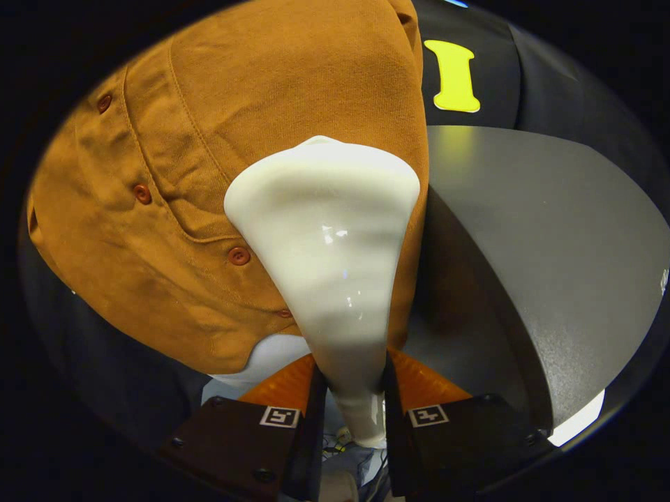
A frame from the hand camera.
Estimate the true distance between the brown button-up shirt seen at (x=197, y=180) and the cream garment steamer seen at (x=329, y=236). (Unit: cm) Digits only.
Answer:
8.2
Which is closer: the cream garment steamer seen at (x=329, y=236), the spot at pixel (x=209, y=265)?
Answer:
cream garment steamer seen at (x=329, y=236)
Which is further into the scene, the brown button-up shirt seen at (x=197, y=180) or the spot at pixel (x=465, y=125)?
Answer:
spot at pixel (x=465, y=125)
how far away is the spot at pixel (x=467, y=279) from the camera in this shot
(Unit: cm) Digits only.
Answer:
11.4
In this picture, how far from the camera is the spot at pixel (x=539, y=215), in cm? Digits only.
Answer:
10.2
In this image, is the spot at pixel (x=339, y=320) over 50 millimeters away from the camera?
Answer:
yes
